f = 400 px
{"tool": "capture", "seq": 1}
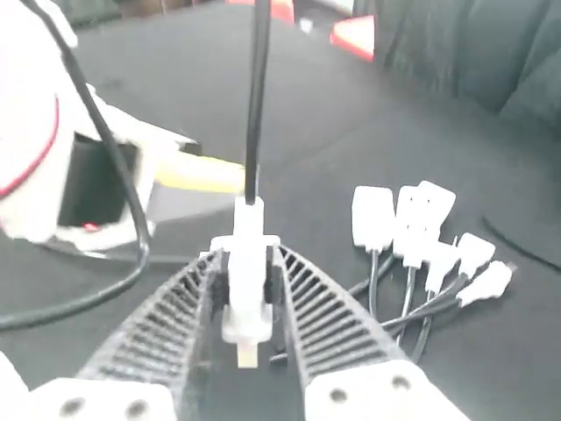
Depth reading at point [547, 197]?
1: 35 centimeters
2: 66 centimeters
1
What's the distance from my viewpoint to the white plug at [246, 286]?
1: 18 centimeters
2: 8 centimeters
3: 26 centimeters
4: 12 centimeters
4
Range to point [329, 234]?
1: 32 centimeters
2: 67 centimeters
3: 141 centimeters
1
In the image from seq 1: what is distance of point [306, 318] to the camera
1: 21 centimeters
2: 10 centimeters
2
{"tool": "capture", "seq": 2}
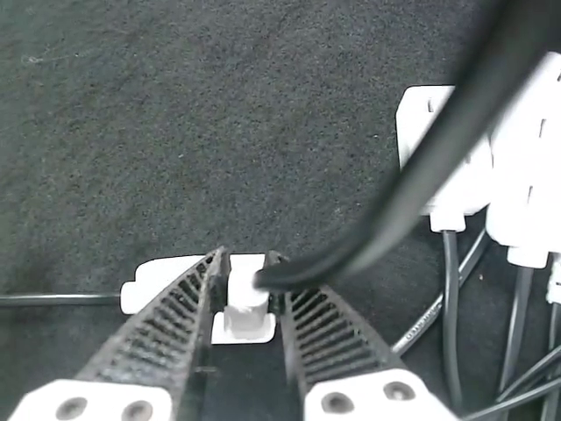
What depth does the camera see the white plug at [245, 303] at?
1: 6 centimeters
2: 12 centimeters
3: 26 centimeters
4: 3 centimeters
2
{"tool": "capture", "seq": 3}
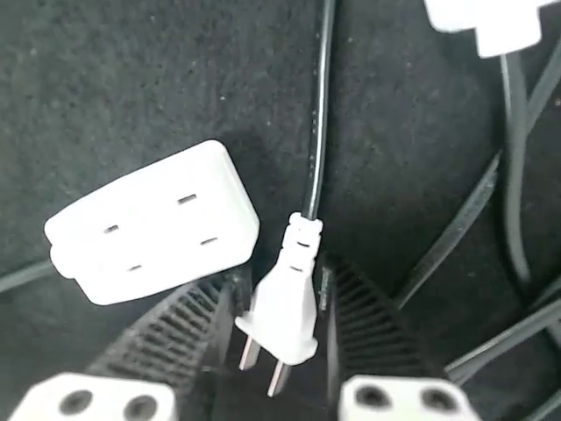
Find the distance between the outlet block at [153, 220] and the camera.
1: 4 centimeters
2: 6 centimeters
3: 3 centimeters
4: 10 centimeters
4
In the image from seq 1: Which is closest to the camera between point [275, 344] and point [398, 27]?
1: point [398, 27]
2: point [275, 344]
2
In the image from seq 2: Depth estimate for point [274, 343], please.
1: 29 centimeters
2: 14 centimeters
2
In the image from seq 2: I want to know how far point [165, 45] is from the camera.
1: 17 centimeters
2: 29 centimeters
1
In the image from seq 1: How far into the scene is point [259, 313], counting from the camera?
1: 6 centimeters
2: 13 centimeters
2
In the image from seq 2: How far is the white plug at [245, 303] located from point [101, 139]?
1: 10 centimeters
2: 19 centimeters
1
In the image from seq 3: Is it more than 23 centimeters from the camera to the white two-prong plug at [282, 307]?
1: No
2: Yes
1
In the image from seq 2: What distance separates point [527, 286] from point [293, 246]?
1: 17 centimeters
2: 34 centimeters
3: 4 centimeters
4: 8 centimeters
4
